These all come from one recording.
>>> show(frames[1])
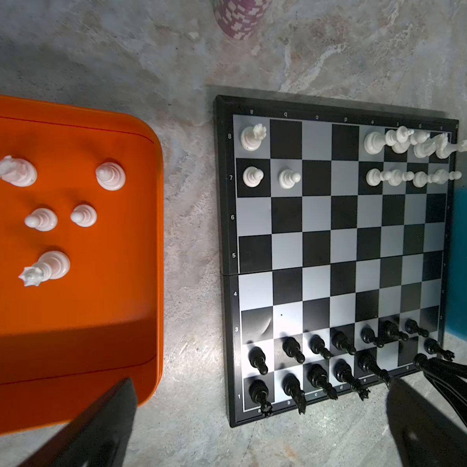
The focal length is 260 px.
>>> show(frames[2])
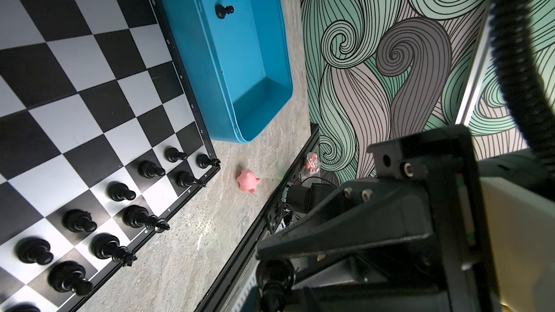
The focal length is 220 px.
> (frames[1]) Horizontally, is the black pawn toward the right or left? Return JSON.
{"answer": "right"}
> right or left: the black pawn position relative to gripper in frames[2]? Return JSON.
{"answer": "left"}
